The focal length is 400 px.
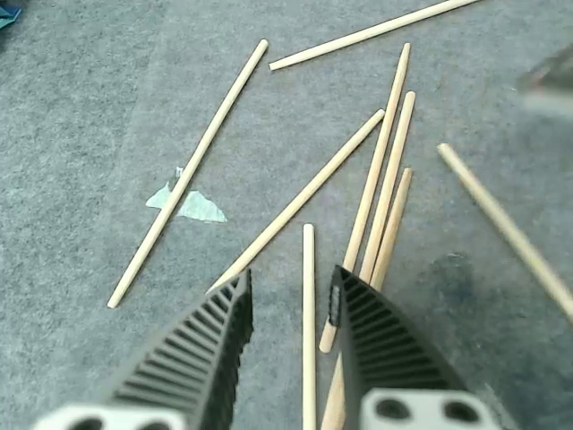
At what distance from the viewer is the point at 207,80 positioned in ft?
0.90

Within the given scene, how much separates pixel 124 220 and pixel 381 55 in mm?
188

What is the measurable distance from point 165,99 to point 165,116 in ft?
0.05

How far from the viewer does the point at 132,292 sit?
0.22 meters

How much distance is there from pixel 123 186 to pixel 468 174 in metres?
0.20

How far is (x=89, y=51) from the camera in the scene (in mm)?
304

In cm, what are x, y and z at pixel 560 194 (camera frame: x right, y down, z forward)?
(13.8, -1.0, 20.4)

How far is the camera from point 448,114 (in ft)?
0.76

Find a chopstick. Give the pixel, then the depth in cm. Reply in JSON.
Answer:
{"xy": [190, 168], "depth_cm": 24.1}

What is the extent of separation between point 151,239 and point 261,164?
0.08m

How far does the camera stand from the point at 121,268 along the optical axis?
225 mm

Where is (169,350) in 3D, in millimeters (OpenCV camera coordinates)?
(-26, 31, 92)

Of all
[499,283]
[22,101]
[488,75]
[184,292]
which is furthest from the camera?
[22,101]

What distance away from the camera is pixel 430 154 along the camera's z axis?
22.4 centimetres

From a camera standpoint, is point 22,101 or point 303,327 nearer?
point 303,327

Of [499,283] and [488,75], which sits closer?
[499,283]

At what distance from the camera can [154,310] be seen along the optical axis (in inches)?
8.35

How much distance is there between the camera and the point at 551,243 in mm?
195

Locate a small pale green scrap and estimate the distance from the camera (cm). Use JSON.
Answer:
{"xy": [190, 203], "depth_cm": 23.5}
